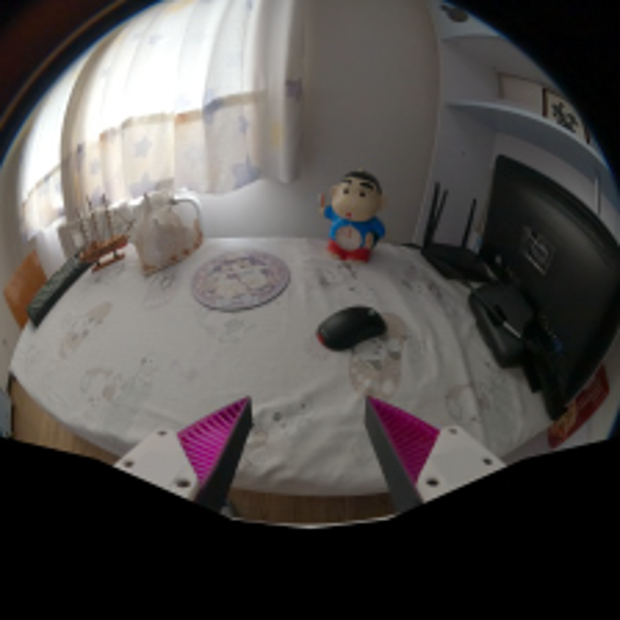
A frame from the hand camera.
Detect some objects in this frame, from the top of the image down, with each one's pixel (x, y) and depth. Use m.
- cartoon boy figurine: [358, 200], 0.473 m
- round placemat: [247, 278], 0.517 m
- black computer mouse: [347, 327], 0.397 m

